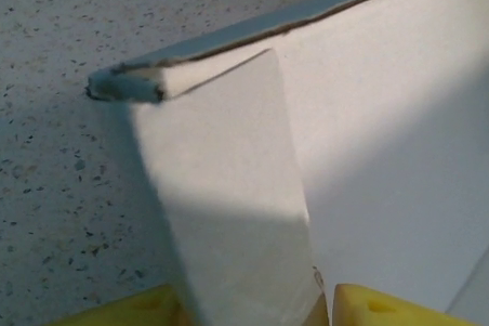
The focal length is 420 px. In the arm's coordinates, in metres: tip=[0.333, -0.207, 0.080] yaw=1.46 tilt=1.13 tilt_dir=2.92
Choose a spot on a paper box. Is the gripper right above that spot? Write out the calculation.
Paper box: at (384, 98)
Going straight down, the gripper lands at: (264, 307)
Offset right in the image ~ 0.030 m
Offset up in the image ~ 0.055 m
Image right, in the arm's axes = (cos(yaw), sin(yaw)) = (cos(1.46), sin(1.46)) = (0.111, 0.994)
Image up, in the arm's axes = (-sin(yaw), cos(yaw)) = (-0.994, 0.111)
Move = offset right * image right + offset up * image up = 0.030 * (0.111, 0.994) + 0.055 * (-0.994, 0.111) = (-0.051, 0.036) m
New position = tip + move = (0.333, -0.207) + (-0.051, 0.036) = (0.282, -0.171) m
Distance to move = sqrt((-0.051)**2 + 0.036**2) = 0.062 m
Lined up (within 0.02 m)? 0.062 >= 0.02, so no
